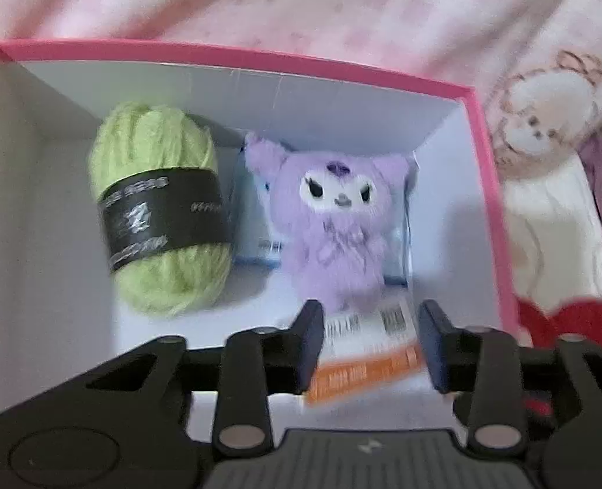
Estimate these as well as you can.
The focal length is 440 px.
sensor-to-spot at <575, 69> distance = 9.3 in
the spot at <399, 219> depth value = 11.7 in
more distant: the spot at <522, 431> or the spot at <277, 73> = The spot at <277, 73>
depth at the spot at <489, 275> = 8.3 in
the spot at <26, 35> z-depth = 7.3 in
